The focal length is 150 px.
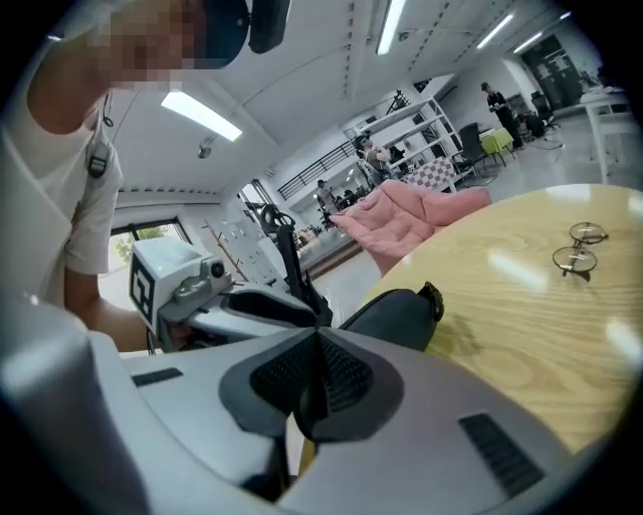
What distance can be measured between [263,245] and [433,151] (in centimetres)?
604.7

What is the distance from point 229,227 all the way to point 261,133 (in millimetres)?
1827

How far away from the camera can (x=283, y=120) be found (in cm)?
227.8

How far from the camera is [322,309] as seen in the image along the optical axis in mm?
945

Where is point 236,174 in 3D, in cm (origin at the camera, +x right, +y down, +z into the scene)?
(-196.0, -188.4, 305.8)

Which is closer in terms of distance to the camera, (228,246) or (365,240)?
(365,240)

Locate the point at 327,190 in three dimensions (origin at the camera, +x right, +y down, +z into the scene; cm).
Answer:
(23.1, -198.4, 448.5)

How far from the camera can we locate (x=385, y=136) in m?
3.644

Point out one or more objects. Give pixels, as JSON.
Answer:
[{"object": "case", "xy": [392, 307]}]

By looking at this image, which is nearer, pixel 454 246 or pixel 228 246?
pixel 454 246

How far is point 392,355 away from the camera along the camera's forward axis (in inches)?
2.45

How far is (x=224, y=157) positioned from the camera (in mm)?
2265

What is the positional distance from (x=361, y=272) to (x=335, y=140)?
24.143 feet

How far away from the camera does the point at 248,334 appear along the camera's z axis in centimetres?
11.0

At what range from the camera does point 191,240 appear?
7.765 feet

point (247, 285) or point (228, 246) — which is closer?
point (247, 285)

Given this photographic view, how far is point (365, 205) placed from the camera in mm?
995

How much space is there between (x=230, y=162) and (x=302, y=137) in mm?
1830
